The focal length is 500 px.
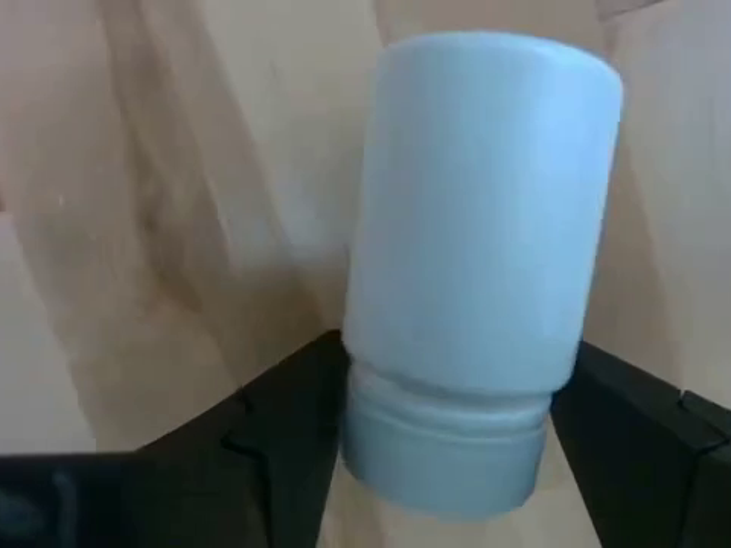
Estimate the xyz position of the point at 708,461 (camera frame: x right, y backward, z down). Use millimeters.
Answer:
(40, -54, 22)

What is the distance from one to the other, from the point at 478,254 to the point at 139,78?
6.8 centimetres

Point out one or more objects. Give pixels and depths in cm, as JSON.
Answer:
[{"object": "bottle", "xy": [475, 261], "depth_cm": 7.1}]

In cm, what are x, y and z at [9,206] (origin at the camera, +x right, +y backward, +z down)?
(-6.5, -9.7, -1.2)

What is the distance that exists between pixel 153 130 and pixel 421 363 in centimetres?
6.3

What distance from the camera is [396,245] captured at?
0.245ft

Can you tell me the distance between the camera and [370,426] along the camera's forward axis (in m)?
0.08

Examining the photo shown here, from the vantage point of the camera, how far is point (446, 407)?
75mm

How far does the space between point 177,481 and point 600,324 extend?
0.259 feet

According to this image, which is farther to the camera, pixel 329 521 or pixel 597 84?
pixel 329 521

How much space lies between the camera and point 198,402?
98 millimetres

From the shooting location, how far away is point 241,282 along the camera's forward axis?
0.10 m

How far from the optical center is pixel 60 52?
0.09 metres

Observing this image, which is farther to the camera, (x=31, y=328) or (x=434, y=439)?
(x=31, y=328)

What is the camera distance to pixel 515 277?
0.233ft

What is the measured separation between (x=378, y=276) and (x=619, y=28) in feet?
0.20

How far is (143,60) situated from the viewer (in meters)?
0.09

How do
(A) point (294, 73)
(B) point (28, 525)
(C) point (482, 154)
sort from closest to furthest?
(B) point (28, 525)
(C) point (482, 154)
(A) point (294, 73)
